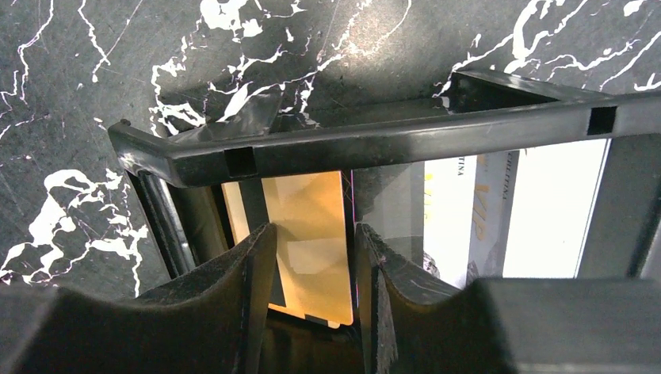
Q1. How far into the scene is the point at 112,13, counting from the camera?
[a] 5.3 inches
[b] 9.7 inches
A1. [a] 5.3 inches

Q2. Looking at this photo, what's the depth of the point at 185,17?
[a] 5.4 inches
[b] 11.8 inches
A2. [a] 5.4 inches

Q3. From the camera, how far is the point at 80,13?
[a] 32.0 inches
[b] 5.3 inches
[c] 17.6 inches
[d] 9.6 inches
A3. [b] 5.3 inches

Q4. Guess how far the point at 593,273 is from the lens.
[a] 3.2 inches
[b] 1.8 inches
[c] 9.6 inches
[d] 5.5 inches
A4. [d] 5.5 inches

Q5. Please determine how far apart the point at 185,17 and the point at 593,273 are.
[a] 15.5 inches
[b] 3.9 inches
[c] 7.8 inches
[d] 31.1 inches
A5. [c] 7.8 inches

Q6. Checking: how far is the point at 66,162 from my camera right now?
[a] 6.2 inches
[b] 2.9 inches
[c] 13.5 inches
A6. [a] 6.2 inches

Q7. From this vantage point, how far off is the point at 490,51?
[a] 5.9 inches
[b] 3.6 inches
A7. [a] 5.9 inches

